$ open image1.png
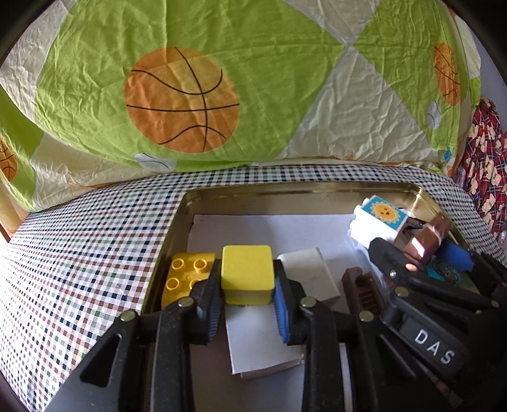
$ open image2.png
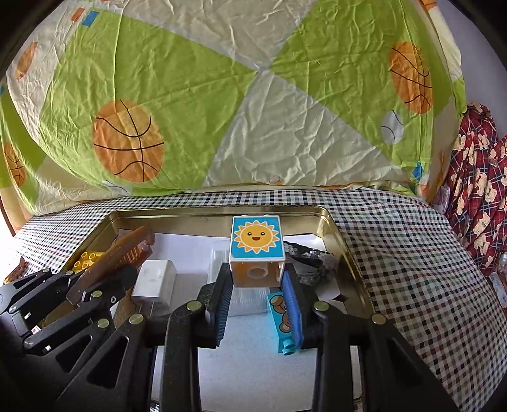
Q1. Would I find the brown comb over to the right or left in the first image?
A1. right

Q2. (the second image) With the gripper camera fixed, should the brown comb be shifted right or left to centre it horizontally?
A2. right

